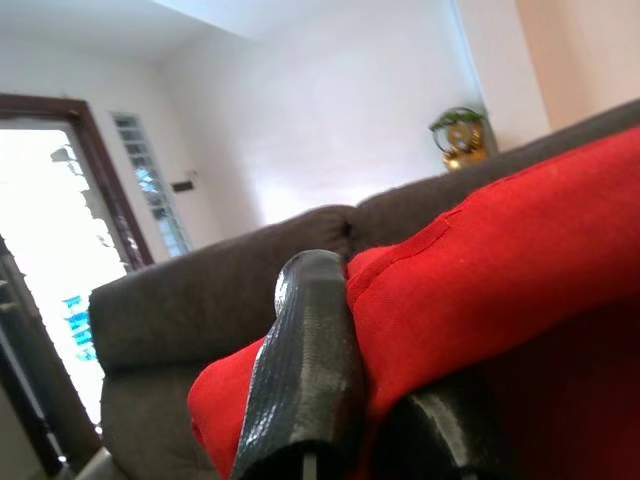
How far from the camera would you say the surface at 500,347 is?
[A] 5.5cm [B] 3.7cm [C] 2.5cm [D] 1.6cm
[A] 5.5cm
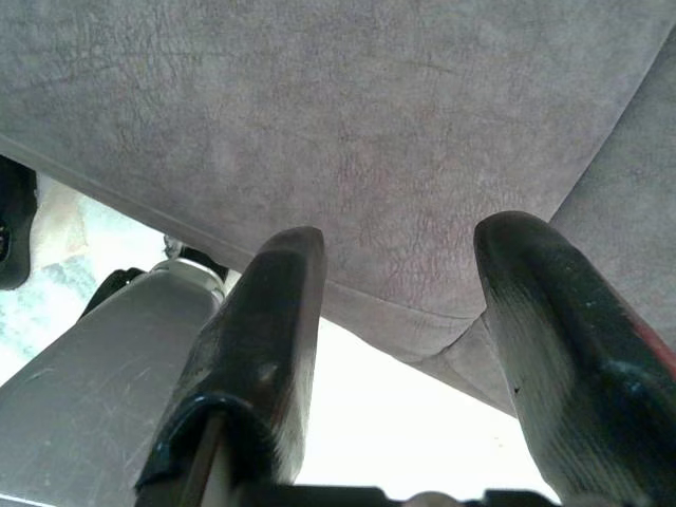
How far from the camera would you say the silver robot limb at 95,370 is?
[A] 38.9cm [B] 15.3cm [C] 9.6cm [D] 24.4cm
[B] 15.3cm
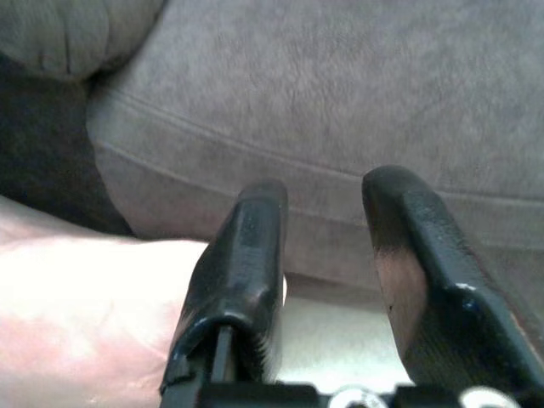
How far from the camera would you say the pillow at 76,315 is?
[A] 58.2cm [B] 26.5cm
[B] 26.5cm
